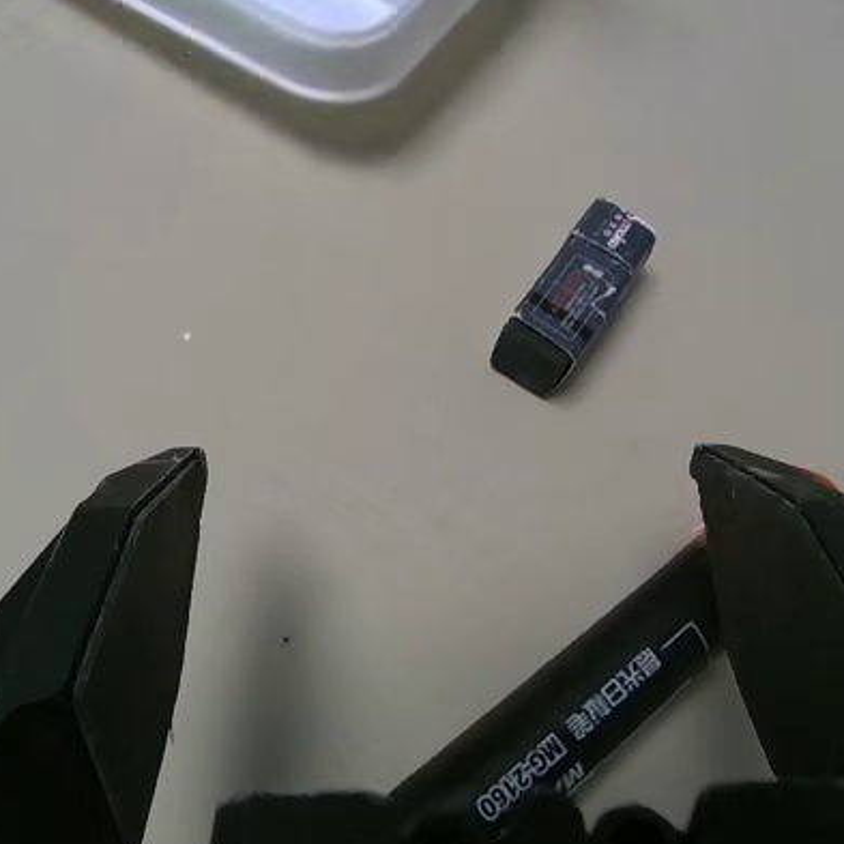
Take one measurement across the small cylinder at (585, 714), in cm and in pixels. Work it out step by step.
Actual size ~ 1.7 cm
Endpoints: (545, 666), (614, 748)
Size in the image = sqrt((614 - 545)**2 + (748 - 666)**2) = 107 px
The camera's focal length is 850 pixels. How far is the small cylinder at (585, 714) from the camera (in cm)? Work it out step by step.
Distance = focal length * actual size / size in the image = 850 * 1.7 / 107 = 13.5 cm
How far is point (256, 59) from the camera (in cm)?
18.8
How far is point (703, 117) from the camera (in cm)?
20.6
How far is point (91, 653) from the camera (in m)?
0.080
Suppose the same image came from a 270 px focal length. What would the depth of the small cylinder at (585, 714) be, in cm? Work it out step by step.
Distance = focal length * actual size / size in the image = 270 * 1.7 / 107 = 4.3 cm
